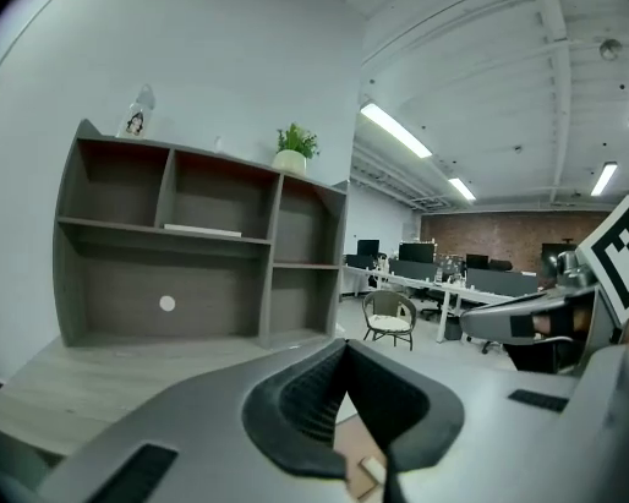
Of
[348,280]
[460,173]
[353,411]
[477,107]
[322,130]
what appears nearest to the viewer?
[353,411]

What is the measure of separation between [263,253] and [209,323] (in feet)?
0.978

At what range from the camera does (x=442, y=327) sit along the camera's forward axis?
190.7 cm

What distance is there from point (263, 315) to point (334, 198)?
0.484 meters

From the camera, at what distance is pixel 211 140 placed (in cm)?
52.4

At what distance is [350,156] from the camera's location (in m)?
0.801

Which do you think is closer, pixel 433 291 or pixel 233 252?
pixel 233 252

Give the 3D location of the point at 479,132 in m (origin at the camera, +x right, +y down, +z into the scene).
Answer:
(2.152, -1.646, 1.637)

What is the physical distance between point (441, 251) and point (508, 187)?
99.26 inches

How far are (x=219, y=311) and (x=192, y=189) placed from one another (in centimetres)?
39.6

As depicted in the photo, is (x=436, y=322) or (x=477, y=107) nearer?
(x=477, y=107)

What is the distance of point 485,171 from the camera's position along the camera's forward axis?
7.976 ft

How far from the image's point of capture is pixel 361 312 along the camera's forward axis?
121.50 inches

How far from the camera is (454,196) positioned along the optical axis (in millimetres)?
3813

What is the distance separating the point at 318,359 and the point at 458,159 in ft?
12.336

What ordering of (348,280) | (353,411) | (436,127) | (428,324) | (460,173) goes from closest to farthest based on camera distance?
(353,411) < (436,127) < (428,324) < (460,173) < (348,280)

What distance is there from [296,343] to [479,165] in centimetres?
390.3

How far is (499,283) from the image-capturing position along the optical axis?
4.459ft

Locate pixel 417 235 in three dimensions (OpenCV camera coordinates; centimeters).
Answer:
(312.6, -49.7, 504.2)

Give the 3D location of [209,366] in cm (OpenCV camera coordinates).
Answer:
(-27.8, 29.2, 40.9)

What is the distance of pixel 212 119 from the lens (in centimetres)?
51.6

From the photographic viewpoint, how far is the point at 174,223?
1.635 ft

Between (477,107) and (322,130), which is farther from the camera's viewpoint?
(477,107)
